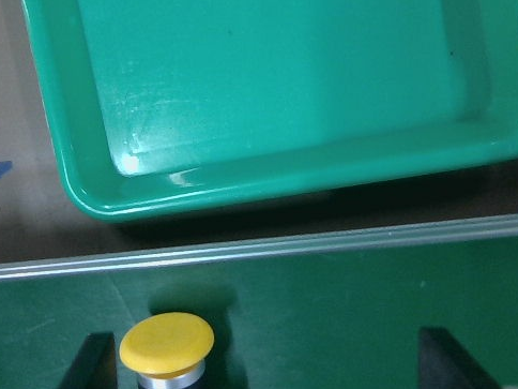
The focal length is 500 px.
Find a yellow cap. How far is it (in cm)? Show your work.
Pixel: (166, 344)
Opposite edges: (121, 345), (212, 345)
Apparent span = 212 - 121 = 91 px
Actual span ≈ 3.9 cm
Distance from the camera = focal length · actual span / apparent span = 500 · 3.9 / 91 = 21.4 cm
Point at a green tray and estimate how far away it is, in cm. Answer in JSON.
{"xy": [238, 54], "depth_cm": 27.1}
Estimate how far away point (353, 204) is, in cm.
27.2
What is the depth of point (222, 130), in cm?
27.7
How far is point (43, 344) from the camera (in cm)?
23.8
